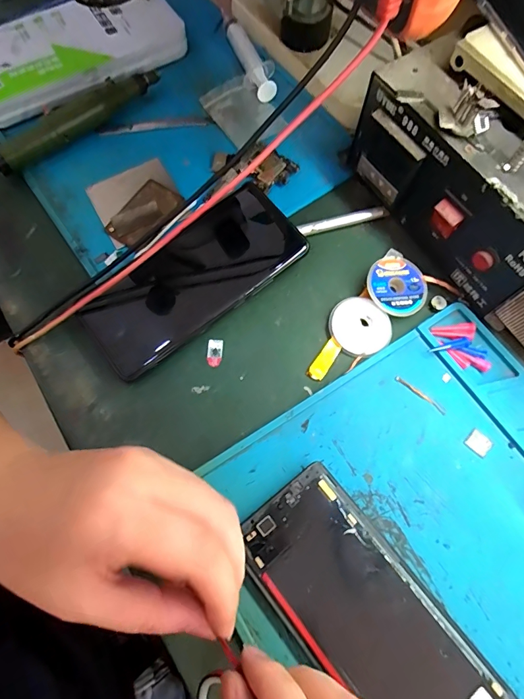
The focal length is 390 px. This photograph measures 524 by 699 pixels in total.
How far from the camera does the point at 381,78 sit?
0.836 ft

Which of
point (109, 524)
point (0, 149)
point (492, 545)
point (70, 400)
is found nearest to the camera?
point (109, 524)

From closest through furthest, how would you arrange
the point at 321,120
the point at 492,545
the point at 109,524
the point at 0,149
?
1. the point at 109,524
2. the point at 492,545
3. the point at 0,149
4. the point at 321,120

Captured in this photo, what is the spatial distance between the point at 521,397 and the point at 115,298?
0.971 feet

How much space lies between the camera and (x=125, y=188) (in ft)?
1.054

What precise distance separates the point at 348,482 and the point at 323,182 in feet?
0.788

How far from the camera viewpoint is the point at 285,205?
32.4 cm

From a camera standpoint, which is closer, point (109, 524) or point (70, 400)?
point (109, 524)

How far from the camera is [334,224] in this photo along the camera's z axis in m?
0.313

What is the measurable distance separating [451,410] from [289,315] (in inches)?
5.05

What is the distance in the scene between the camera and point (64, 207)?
31.3 centimetres

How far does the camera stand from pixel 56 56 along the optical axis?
33.6cm

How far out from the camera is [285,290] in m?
0.299

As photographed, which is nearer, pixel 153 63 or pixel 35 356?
pixel 35 356

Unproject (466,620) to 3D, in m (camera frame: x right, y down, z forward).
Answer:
(0.117, 0.156, 0.224)

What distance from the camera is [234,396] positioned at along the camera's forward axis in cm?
27.1

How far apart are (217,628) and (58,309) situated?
222 millimetres

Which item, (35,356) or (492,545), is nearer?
(492,545)

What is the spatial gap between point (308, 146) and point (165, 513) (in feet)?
1.031

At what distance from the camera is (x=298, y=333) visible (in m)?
0.287

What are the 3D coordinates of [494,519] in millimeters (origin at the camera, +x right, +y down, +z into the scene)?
(142, 104, 241)

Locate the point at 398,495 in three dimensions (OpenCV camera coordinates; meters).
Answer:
(0.086, 0.092, 0.247)

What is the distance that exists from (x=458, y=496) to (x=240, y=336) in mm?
177
